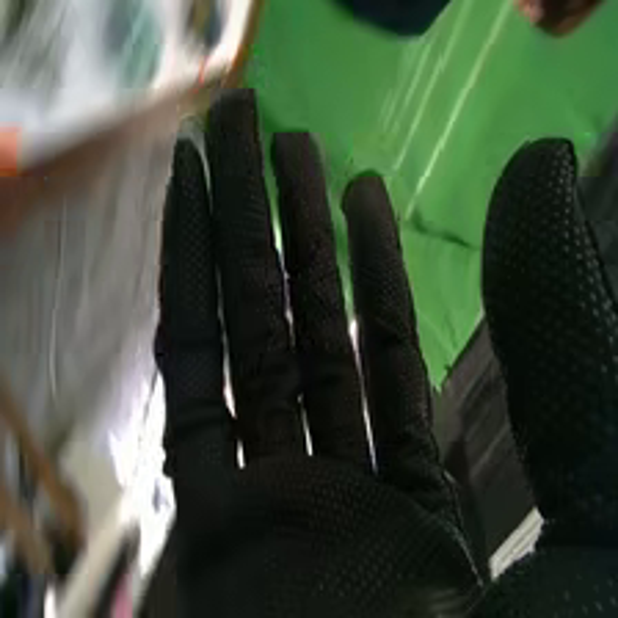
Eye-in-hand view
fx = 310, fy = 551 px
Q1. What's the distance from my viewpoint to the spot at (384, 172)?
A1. roughly 135 centimeters

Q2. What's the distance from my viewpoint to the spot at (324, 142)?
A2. roughly 135 centimeters

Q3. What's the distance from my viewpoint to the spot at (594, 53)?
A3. roughly 114 centimeters

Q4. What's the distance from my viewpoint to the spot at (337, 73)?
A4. roughly 129 centimeters

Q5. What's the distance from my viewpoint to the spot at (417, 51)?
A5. roughly 123 centimeters

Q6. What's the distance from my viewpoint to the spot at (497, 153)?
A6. roughly 129 centimeters

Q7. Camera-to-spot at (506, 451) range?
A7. roughly 226 centimeters

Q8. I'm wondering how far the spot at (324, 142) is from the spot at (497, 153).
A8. roughly 72 centimeters

